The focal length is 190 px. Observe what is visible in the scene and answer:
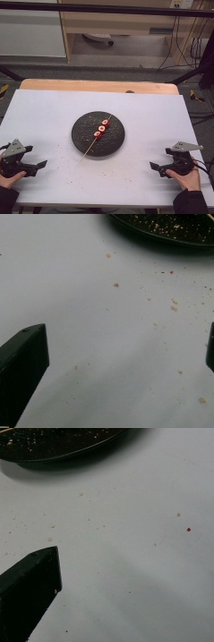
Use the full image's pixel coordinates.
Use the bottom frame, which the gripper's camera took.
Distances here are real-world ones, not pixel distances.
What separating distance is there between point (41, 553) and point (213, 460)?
165 mm

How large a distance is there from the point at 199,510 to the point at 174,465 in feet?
0.194

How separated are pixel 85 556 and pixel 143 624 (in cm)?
6.2

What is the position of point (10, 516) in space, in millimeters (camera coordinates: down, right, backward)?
(-17, -88, -192)

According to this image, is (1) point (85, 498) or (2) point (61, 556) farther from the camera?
(1) point (85, 498)

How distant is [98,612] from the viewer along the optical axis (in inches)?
4.59

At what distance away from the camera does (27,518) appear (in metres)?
0.185

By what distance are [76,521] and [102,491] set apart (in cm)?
3.7

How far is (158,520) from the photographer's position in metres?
0.143

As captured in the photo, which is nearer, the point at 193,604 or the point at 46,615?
the point at 193,604

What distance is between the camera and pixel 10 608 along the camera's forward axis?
2.44 inches

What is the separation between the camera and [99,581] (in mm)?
128

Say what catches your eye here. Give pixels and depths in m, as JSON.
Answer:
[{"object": "plate", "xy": [50, 448], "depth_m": 0.219}]

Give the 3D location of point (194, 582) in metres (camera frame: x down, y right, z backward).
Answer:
(0.029, 0.052, -0.109)

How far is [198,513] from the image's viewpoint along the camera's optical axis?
0.446ft

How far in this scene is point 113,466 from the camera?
197 millimetres

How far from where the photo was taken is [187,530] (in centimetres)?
13.1

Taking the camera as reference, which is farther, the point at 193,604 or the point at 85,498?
the point at 85,498
